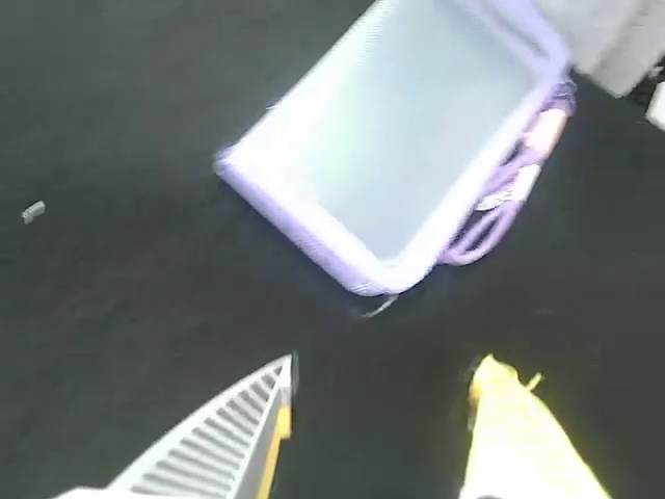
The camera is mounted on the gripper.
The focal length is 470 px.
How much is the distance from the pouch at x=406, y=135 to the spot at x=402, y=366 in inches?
5.2 inches
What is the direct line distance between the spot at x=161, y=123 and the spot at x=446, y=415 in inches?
8.8 inches
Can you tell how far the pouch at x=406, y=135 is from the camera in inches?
10.9 inches
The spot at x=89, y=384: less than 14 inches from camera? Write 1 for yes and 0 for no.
1
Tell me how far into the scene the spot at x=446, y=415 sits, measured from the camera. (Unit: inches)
10.6 inches
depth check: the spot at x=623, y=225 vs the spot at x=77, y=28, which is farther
the spot at x=623, y=225
